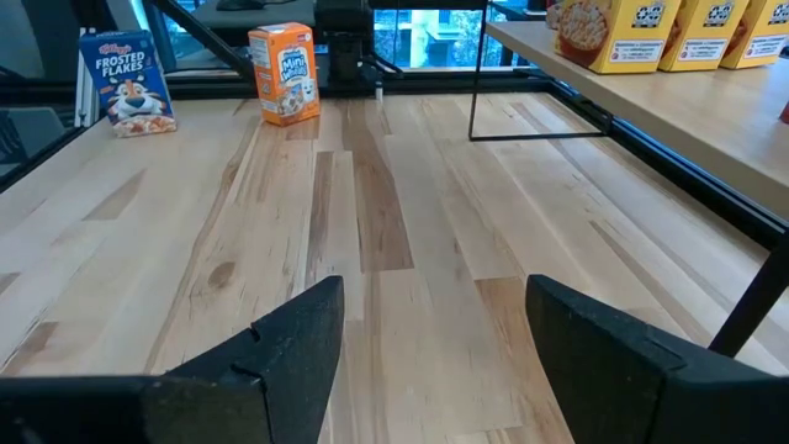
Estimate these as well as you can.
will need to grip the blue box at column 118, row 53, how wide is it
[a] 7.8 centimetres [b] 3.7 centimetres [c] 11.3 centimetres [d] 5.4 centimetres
[a]
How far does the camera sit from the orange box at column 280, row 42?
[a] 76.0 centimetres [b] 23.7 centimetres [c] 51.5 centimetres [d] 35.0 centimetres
[c]
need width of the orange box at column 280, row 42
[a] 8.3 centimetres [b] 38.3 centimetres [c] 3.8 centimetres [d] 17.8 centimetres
[a]
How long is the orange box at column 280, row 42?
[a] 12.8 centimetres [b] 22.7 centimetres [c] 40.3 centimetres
[a]
